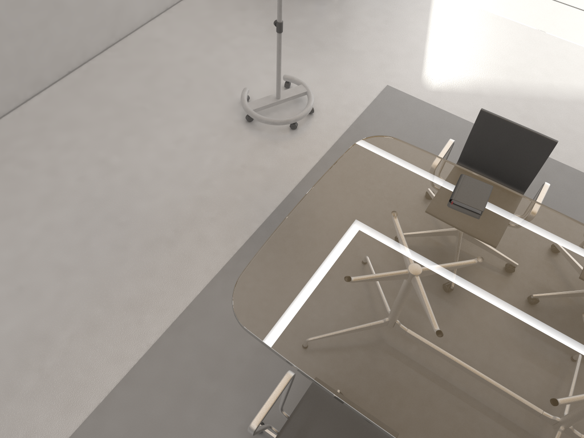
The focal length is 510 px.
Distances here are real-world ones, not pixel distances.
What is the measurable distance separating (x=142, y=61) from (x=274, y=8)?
134 centimetres

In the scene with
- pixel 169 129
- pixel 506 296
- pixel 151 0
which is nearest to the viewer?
pixel 506 296

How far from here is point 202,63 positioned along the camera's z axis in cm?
413

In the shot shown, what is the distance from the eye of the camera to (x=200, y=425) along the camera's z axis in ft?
8.14

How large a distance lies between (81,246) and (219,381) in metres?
1.22

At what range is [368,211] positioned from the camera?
2.38 metres

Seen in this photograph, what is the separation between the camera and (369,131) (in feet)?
12.2

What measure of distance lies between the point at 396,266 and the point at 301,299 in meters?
0.45

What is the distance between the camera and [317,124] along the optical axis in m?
3.75

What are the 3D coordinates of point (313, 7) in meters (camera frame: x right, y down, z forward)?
(0.20, -1.95, 4.66)

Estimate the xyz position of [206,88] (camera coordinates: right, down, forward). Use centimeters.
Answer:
(-67, -102, 395)

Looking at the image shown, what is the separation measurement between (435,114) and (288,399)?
94.8 inches

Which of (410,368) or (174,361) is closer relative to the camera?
(410,368)

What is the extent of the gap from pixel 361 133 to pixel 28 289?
2.41m

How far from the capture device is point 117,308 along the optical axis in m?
2.83

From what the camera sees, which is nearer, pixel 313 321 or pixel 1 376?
pixel 313 321

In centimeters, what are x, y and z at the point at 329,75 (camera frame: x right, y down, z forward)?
(30, -116, 409)

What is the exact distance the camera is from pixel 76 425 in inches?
97.0

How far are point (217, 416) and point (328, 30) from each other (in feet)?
11.0

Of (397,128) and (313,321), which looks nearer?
(313,321)

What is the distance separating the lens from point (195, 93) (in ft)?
12.8

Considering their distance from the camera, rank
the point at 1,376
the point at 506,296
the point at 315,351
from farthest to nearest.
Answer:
1. the point at 1,376
2. the point at 506,296
3. the point at 315,351

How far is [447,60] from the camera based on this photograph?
426 centimetres
